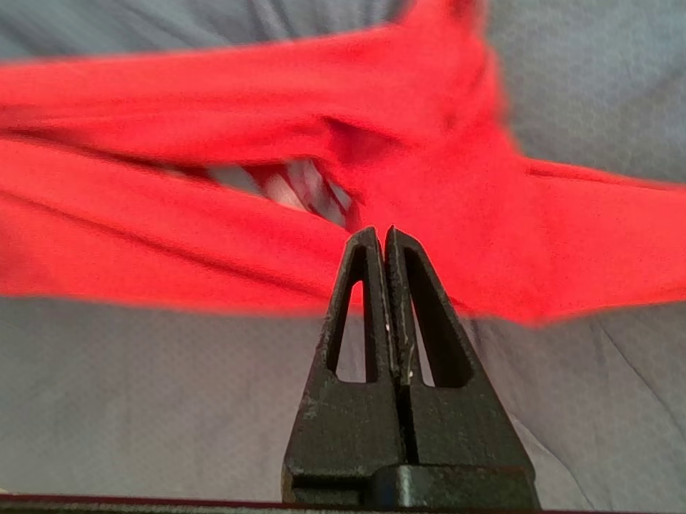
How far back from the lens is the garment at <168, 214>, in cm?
29.5 centimeters

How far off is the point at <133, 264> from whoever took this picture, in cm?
31.3 centimeters

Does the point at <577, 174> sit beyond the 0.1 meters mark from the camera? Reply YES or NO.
YES

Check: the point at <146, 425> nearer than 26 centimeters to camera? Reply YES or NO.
NO

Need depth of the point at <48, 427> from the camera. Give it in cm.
37.6 centimeters

